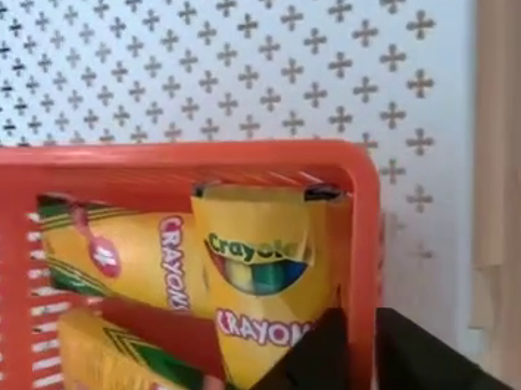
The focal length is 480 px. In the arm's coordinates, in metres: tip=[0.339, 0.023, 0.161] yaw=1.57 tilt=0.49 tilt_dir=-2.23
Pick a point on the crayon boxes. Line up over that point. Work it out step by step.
Crayon boxes: at (264, 278)
Spot straight below the gripper: (396, 302)
Gap right in the picture ≈ -0.021 m
Gap up in the picture ≈ 0.011 m
Picture right, in the arm's axes = (cos(yaw), sin(yaw)) = (cos(1.57), sin(1.57)) = (0.001, 1.000)
Picture up, in the arm's axes = (-sin(yaw), cos(yaw)) = (-1.000, 0.001)
Move = gap right * picture right + gap up * picture up = -0.021 * (0.001, 1.000) + 0.011 * (-1.000, 0.001) = (-0.011, -0.021) m
Target = tip + move = (0.339, 0.023) + (-0.011, -0.021) = (0.328, 0.002) m
Length of the move = sqrt((-0.011)^2 + (-0.021)^2) = 0.024 m
Lined up to begin with (within 0.02 m)? 0.024 >= 0.02, so no
